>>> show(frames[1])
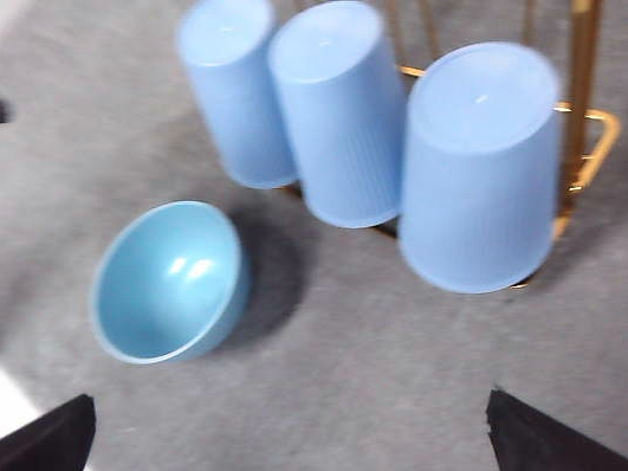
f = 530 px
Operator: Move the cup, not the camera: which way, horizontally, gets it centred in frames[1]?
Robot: left
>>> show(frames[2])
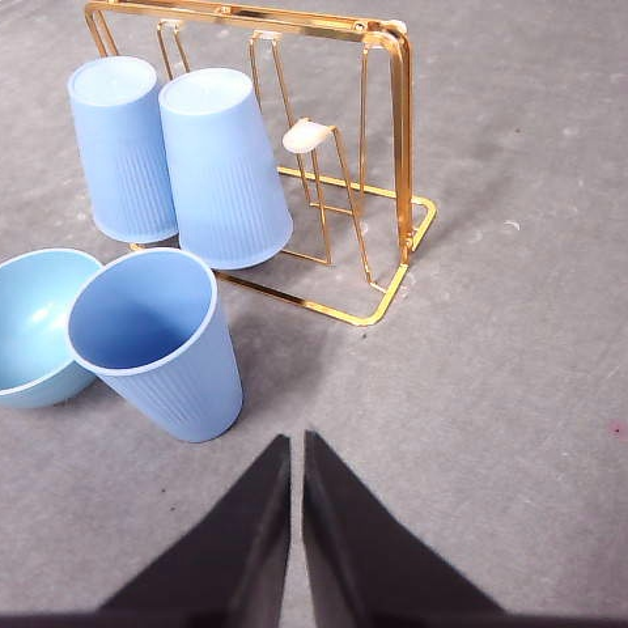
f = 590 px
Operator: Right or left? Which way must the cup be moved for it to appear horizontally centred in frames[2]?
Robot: right
